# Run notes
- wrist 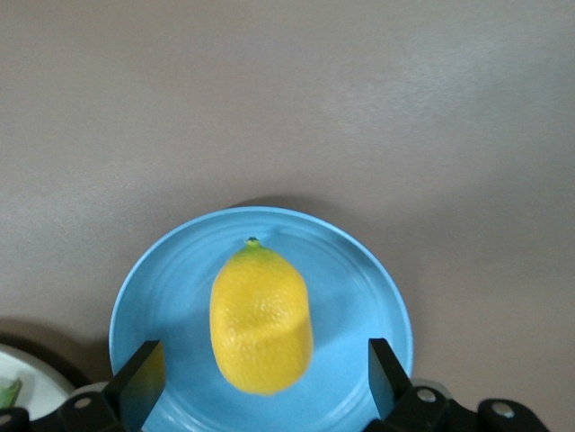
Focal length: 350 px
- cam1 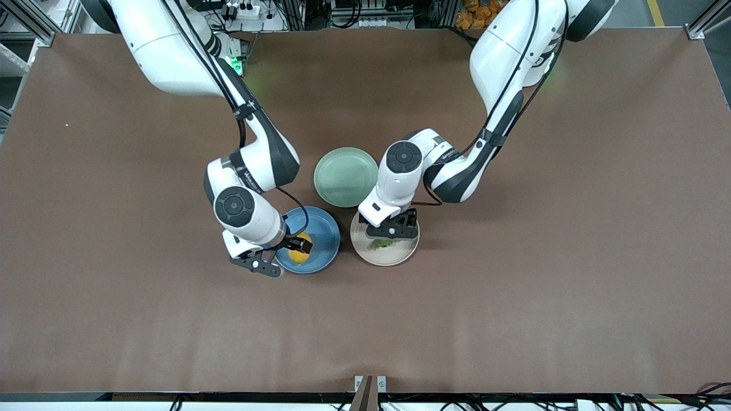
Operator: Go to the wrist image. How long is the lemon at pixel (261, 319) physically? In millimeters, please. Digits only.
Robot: 88
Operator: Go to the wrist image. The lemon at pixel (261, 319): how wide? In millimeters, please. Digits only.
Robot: 55
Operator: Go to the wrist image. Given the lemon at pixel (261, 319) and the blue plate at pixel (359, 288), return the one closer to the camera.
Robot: lemon
